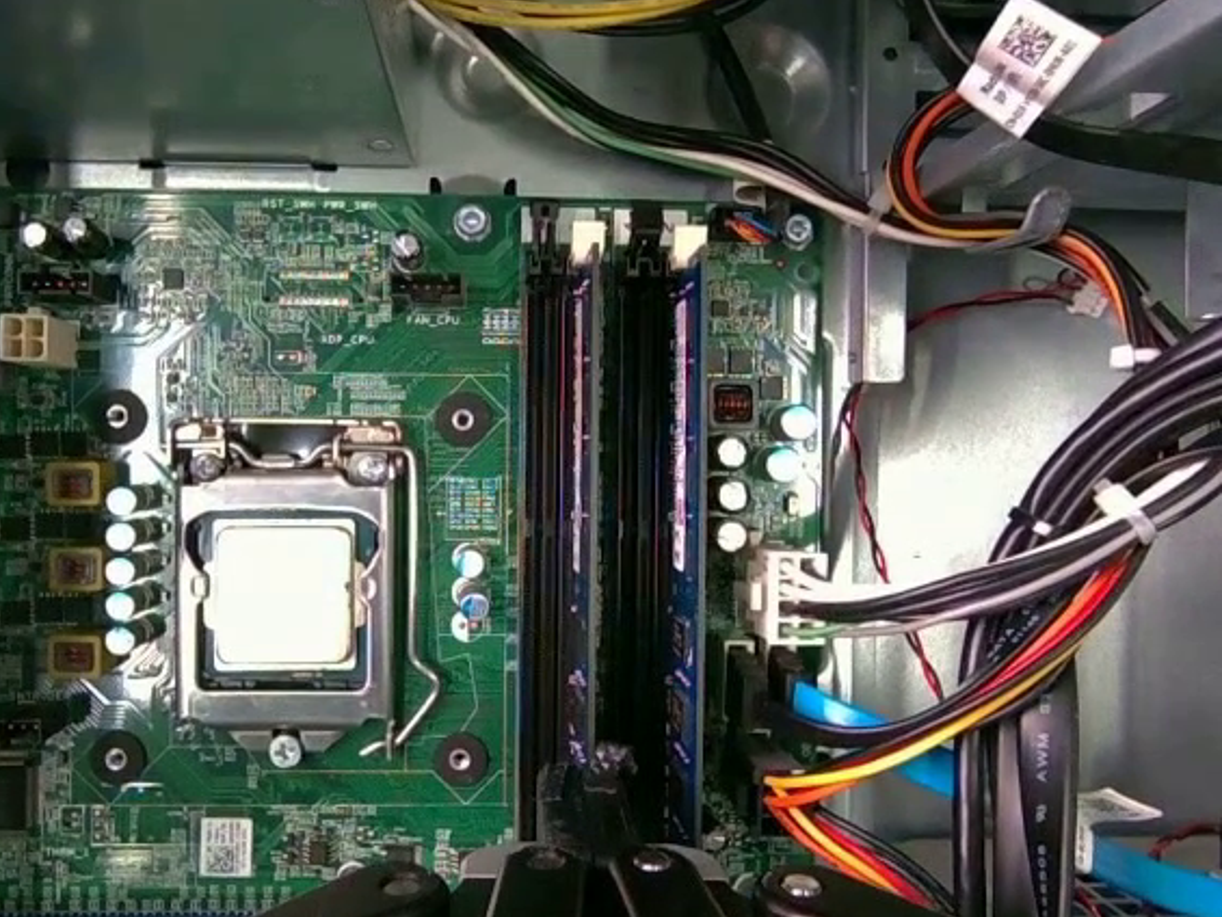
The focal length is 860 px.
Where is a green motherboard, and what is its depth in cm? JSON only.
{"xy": [273, 284], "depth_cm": 18.8}
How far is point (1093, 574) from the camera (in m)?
0.141
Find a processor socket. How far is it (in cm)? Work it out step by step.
Location: (282, 595)
Endpoints: (282, 520), (282, 669)
Apparent size = 669 - 520 = 149 px
Physical size ~ 3.2 cm
Depth = focal length * physical size / apparent size = 860 * 3.2 / 149 = 18.5 cm
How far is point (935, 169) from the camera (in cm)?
16.7
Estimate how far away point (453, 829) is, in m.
0.190
